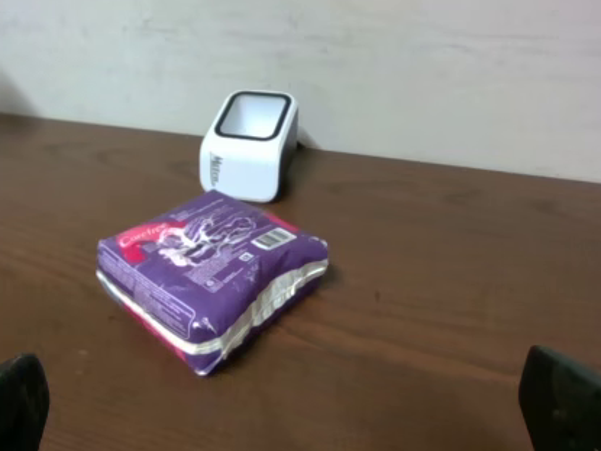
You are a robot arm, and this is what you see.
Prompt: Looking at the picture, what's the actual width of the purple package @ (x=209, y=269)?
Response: About 12 centimeters.

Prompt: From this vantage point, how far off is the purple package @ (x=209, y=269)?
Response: About 31 centimeters.

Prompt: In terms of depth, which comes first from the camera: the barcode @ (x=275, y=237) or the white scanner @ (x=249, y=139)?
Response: The barcode.

